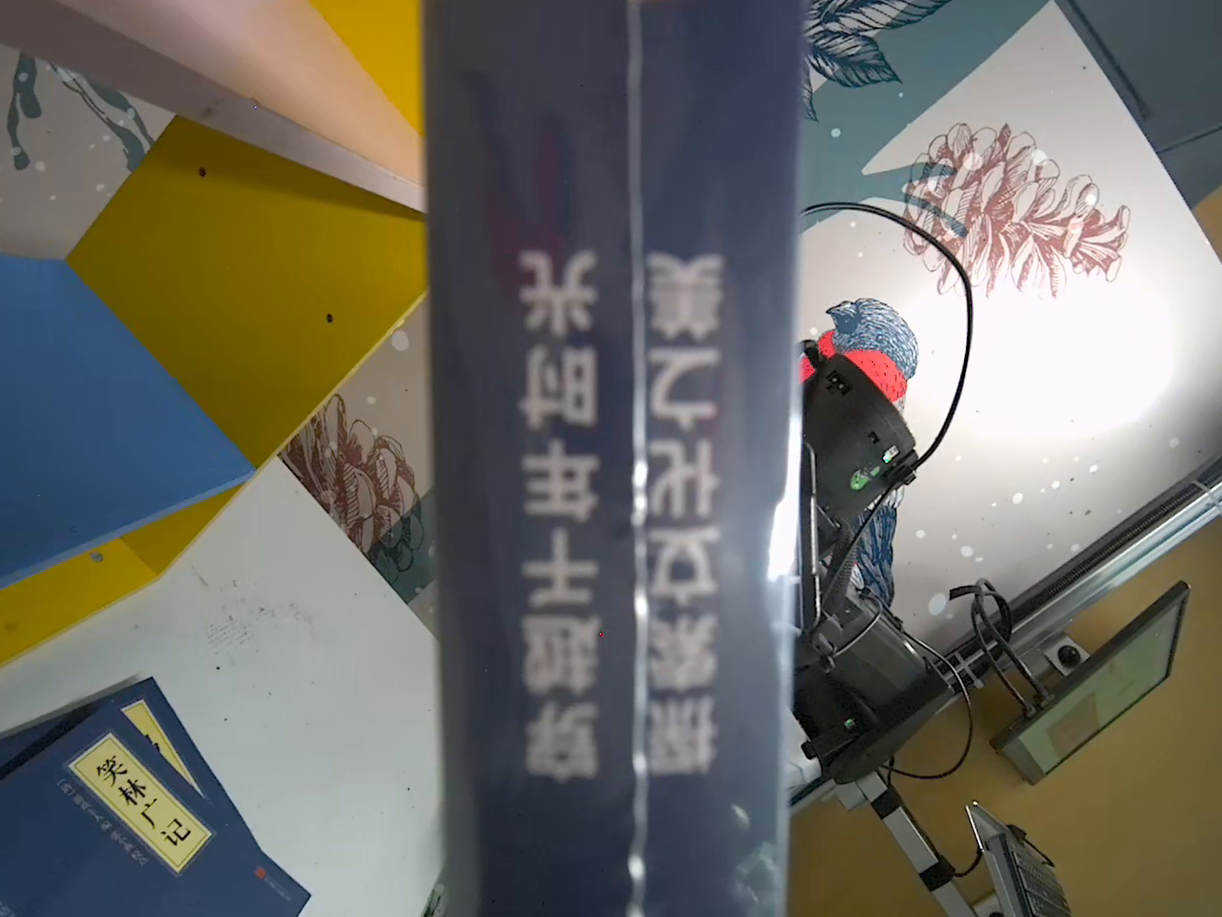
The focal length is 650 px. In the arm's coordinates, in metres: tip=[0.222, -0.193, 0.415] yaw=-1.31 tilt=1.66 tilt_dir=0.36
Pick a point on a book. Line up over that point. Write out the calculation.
Book: at (104, 888)
Spot straight below the gripper: below the picture
Gap right in the picture ≈ -0.018 m
Gap up in the picture ≈ 0.218 m
Picture right, in the arm's axes = (cos(yaw), sin(yaw)) = (cos(-1.31), sin(-1.31)) = (0.258, -0.966)
Picture up, in the arm's axes = (-sin(yaw), cos(yaw)) = (0.966, 0.258)
Move = gap right * picture right + gap up * picture up = -0.018 * (0.258, -0.966) + 0.218 * (0.966, 0.258) = (0.206, 0.074) m
New position = tip + move = (0.222, -0.193) + (0.206, 0.074) = (0.428, -0.119) m
Length of the move = sqrt(0.206^2 + 0.074^2) = 0.219 m
Already lined up (within 0.02 m)? 0.219 >= 0.02, so no
